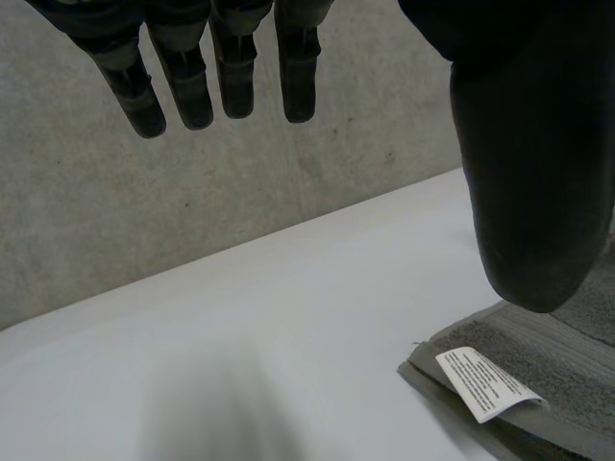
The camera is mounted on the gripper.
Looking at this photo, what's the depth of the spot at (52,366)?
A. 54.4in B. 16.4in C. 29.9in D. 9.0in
B.
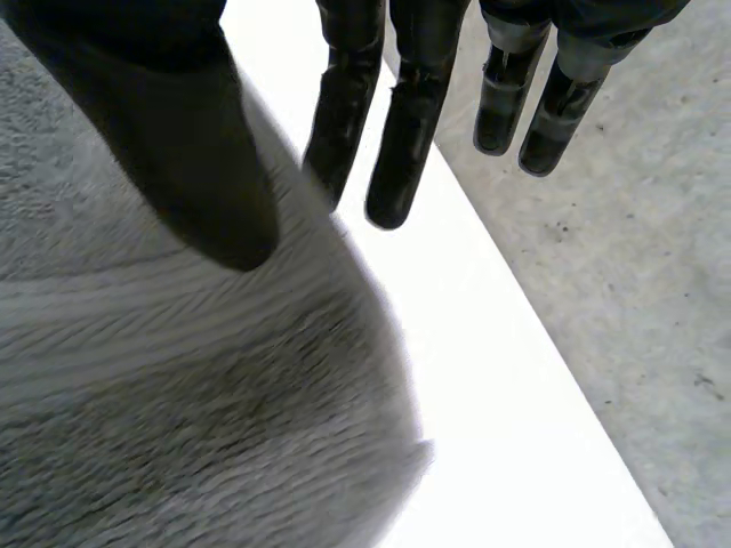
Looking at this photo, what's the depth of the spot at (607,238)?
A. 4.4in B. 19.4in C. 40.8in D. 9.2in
B.
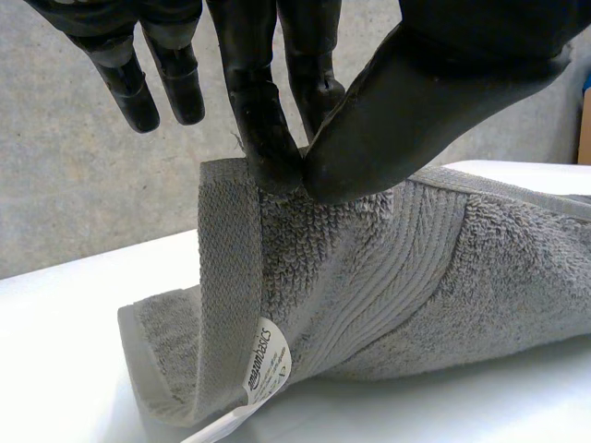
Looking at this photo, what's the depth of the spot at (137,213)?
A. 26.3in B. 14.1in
A.
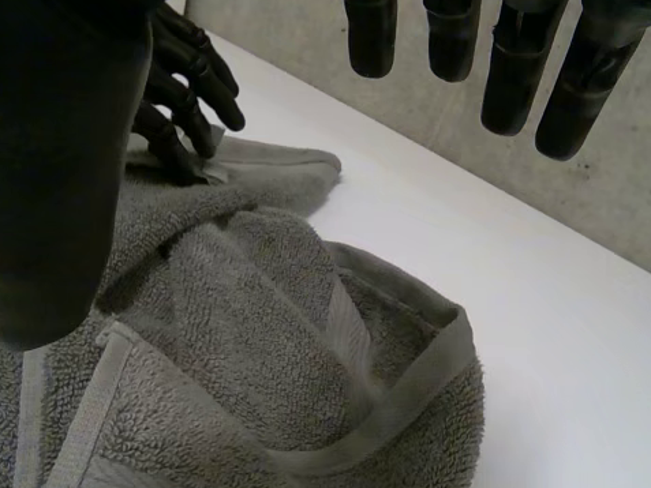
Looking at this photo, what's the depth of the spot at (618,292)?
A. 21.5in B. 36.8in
A.
